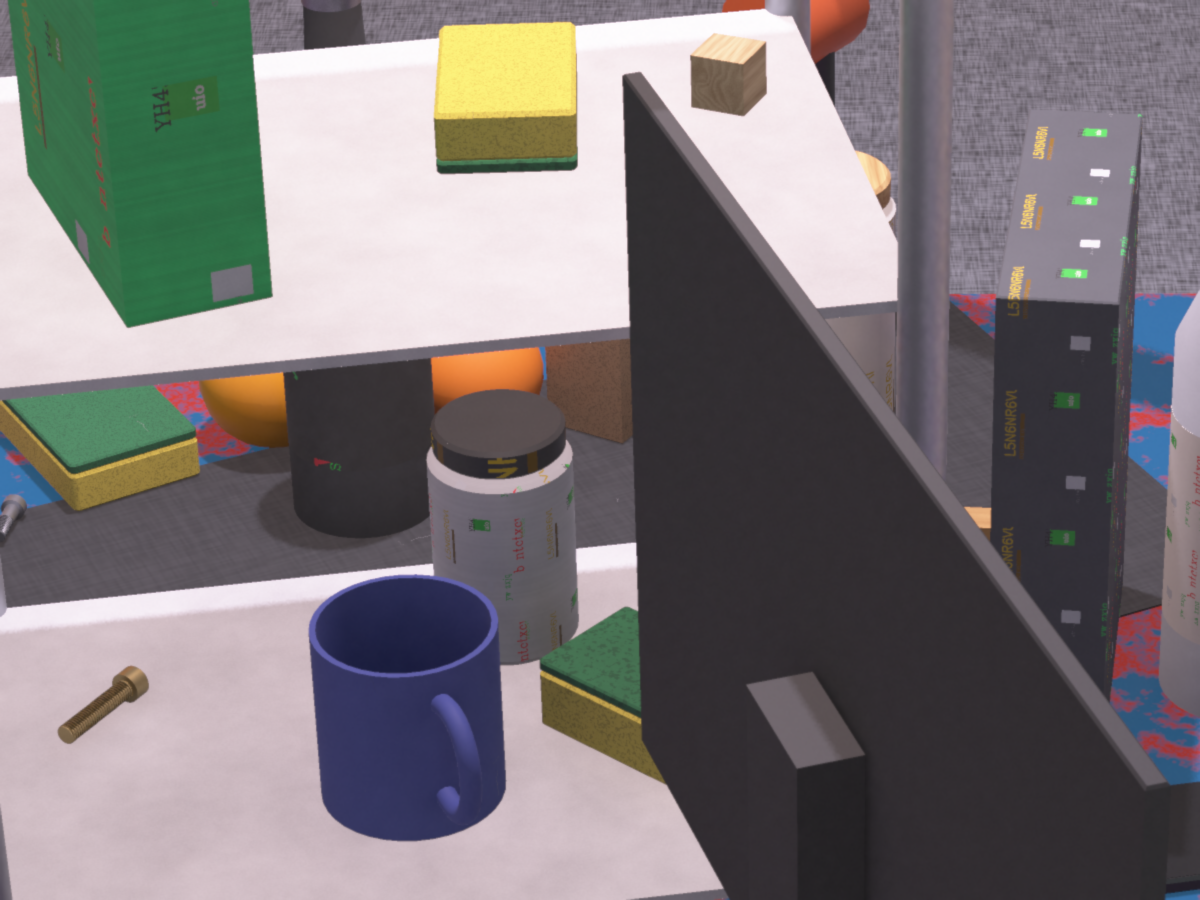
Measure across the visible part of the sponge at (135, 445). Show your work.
Actual size ≈ 9.5 cm
Edge pixels: (25, 456), (196, 440)
Size in the image = √((196 - 25)² + (456 - 440)²) = 172 px
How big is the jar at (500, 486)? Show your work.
Actual size ≈ 13.3 cm
Edge pixels: (497, 389), (508, 665)
Size in the image = √((508 - 497)² + (665 - 389)²) = 276 px
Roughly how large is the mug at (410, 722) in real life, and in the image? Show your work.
Actual size ≈ 12.3 cm
Edge pixels: (399, 575), (420, 840)
Size in the image = √((420 - 399)² + (840 - 575)²) = 266 px
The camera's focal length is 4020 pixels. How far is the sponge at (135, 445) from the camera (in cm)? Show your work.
Depth = focal length · actual size / size in the image = 4020 · 9.5 / 172 = 222.0 cm
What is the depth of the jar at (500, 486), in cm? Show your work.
Depth = focal length · actual size / size in the image = 4020 · 13.3 / 276 = 193.7 cm
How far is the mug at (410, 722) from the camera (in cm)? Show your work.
Depth = focal length · actual size / size in the image = 4020 · 12.3 / 266 = 185.9 cm
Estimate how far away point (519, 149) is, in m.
1.75
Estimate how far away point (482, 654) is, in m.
1.79
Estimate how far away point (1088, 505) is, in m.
1.76
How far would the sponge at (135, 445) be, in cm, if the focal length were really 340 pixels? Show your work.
Depth = focal length · actual size / size in the image = 340 · 9.5 / 172 = 18.8 cm
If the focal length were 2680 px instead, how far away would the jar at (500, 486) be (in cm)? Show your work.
Depth = focal length · actual size / size in the image = 2680 · 13.3 / 276 = 129.1 cm
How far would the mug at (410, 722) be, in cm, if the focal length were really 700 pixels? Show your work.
Depth = focal length · actual size / size in the image = 700 · 12.3 / 266 = 32.4 cm
